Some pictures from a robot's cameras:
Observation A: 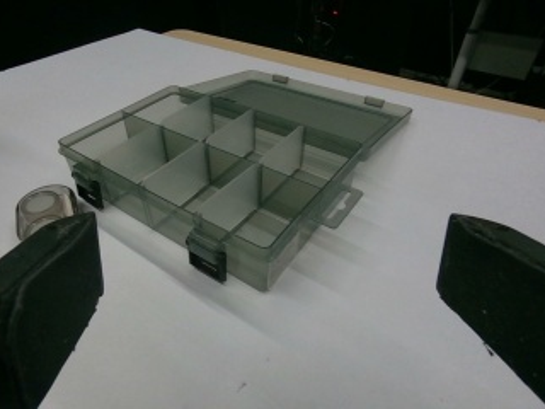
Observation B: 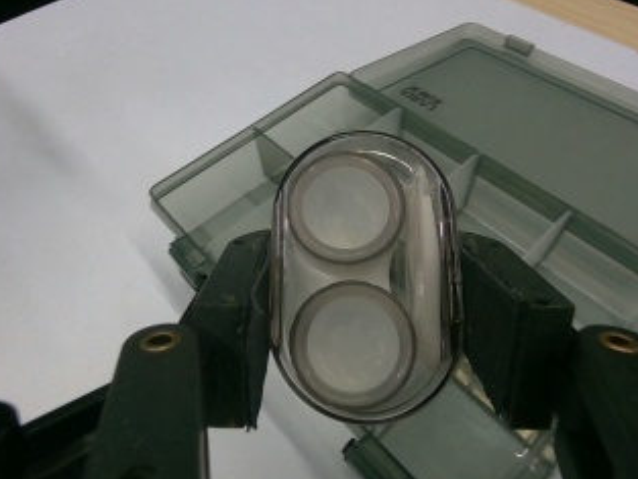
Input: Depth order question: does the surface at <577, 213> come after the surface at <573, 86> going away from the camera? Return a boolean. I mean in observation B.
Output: False
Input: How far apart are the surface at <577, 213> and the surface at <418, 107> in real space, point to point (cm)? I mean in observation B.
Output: Roughly 12.2 cm.
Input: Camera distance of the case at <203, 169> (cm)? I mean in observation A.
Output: Roughly 28.1 cm.
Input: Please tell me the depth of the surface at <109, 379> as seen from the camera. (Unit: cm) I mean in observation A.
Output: Roughly 17.8 cm.
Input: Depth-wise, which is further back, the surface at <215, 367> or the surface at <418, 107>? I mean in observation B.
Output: The surface at <418, 107>.
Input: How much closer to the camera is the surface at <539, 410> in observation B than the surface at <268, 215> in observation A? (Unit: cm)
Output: 20.2 cm.
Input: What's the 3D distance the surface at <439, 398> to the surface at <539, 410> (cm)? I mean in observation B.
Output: Roughly 12.3 cm.
